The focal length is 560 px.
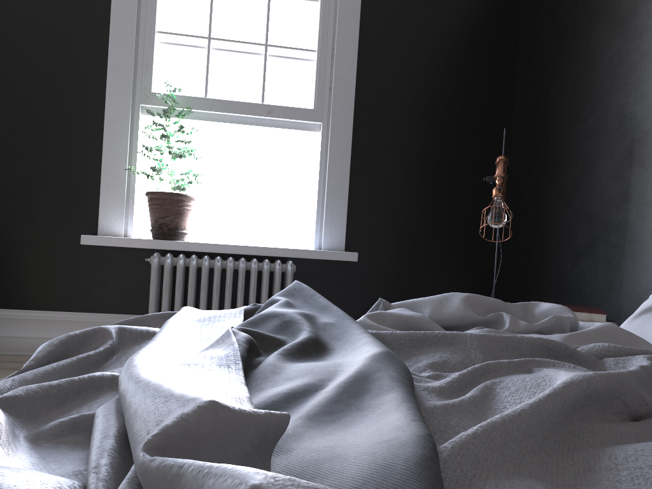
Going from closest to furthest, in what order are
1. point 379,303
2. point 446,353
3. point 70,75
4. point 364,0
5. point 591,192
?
point 446,353 < point 379,303 < point 591,192 < point 70,75 < point 364,0

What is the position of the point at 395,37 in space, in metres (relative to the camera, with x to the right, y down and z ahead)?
(0.56, -1.77, 4.58)

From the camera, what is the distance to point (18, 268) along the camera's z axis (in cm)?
417

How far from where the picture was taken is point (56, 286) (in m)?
4.22

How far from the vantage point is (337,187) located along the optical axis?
4393 millimetres

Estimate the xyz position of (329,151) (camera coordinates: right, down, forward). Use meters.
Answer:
(0.03, -0.81, 4.38)

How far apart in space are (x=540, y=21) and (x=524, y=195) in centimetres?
135

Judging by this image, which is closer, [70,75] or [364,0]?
[70,75]

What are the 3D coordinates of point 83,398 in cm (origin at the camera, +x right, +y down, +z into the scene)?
(-39, 23, 90)

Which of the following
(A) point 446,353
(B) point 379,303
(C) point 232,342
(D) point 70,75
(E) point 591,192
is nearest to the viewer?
(C) point 232,342

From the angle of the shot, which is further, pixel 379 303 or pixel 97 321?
pixel 97 321

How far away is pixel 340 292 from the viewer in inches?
180

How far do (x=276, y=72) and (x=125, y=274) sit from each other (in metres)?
1.93

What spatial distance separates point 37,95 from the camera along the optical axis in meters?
4.16

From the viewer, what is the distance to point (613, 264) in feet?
11.1

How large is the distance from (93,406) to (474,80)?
14.7 feet

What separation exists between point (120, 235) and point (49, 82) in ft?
4.11

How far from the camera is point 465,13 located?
4.67m

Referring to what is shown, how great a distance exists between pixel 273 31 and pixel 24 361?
3022mm

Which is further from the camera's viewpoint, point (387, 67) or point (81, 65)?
point (387, 67)

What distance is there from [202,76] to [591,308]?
10.3 ft

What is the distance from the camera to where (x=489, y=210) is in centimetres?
474

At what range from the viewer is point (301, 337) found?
4.11ft
